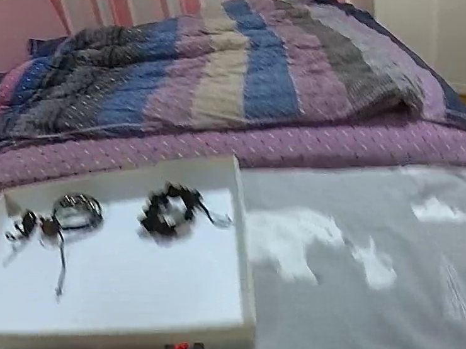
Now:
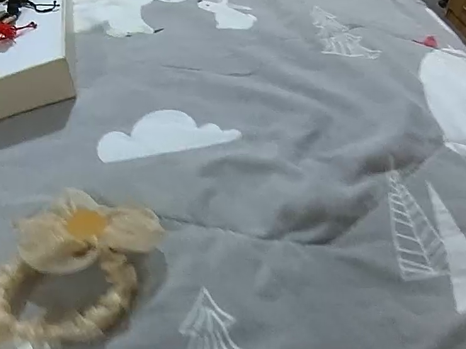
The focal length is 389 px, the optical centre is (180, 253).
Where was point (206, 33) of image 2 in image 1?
[357, 288]
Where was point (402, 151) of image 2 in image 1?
out of view
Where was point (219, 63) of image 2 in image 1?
[365, 327]
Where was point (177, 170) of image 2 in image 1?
out of view
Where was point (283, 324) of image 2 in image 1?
out of view
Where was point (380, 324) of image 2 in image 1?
out of view
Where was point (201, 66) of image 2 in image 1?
[352, 328]
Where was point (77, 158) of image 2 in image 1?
out of view
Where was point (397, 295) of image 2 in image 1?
out of view
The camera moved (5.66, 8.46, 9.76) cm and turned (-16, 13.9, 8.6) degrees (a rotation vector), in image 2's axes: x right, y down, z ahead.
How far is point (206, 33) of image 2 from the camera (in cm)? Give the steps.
Match in image 1: (357, 288)
Lens distortion: too large to triangulate
Depth ≈ 26.2 cm
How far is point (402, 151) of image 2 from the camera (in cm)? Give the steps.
Match in image 1: out of view, so can't triangulate
Depth ≈ 20.4 cm
